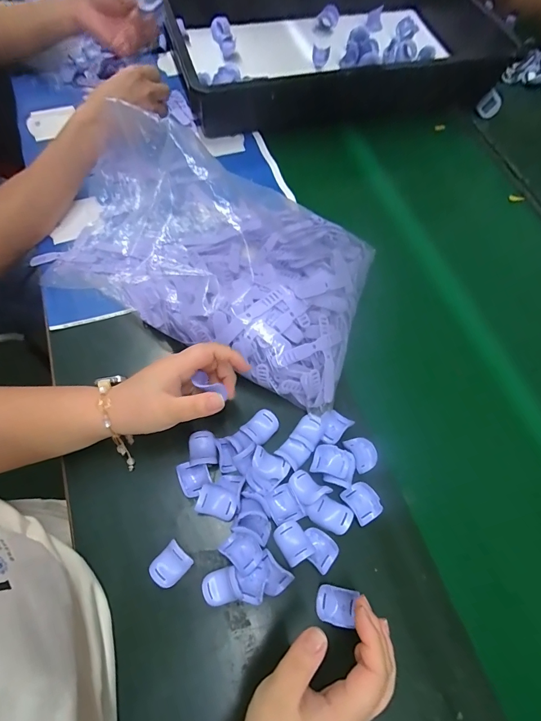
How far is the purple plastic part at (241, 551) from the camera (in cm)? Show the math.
Edges: (231, 531), (258, 565)
Real size ≈ 4.1 cm
Size in the image = √((258 - 231)² + (565 - 531)²) = 43 px
Focal length ≈ 370 px
Distance = focal length · real size / size in the image = 370 · 4.1 / 43 = 35.3 cm
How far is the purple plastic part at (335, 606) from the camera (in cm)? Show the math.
Edges: (315, 602), (354, 610)
Real size ≈ 3.6 cm
Size in the image = √((354 - 315)² + (610 - 602)²) = 40 px
Distance = focal length · real size / size in the image = 370 · 3.6 / 40 = 33.3 cm
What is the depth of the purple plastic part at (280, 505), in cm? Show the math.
Edges: (277, 486), (297, 520)
Real size ≈ 3.9 cm
Size in the image = √((297 - 277)² + (520 - 486)²) = 39 px
Distance = focal length · real size / size in the image = 370 · 3.9 / 39 = 37.0 cm
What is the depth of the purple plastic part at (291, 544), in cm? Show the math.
Edges: (282, 523), (304, 561)
Real size ≈ 4.1 cm
Size in the image = √((304 - 282)² + (561 - 523)²) = 44 px
Distance = focal length · real size / size in the image = 370 · 4.1 / 44 = 34.5 cm
